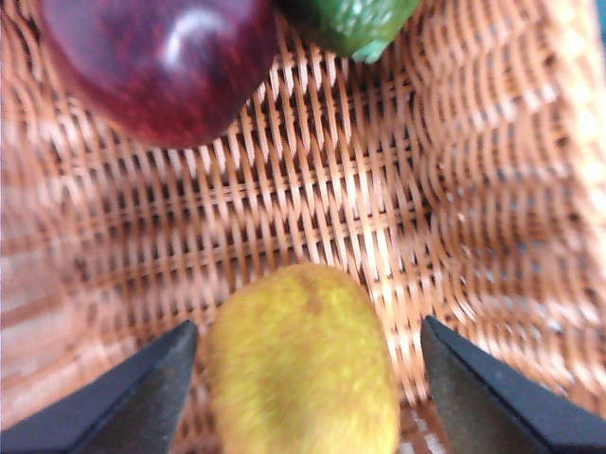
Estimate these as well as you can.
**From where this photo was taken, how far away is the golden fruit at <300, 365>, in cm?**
11.3 cm

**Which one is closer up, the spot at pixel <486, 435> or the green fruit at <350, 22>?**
the spot at pixel <486, 435>

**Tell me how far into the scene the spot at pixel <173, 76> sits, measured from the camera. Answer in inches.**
4.2 in

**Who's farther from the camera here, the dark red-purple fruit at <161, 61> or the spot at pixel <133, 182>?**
the spot at pixel <133, 182>

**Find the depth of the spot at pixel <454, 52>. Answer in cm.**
13.6 cm

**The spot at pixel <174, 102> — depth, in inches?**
4.4 in

